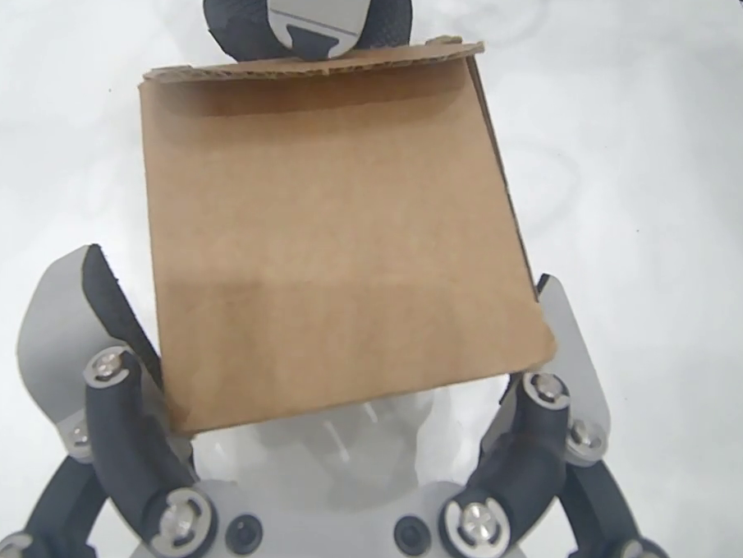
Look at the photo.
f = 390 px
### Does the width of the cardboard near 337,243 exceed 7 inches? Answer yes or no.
No.

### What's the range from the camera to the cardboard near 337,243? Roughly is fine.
Maybe 3 inches.

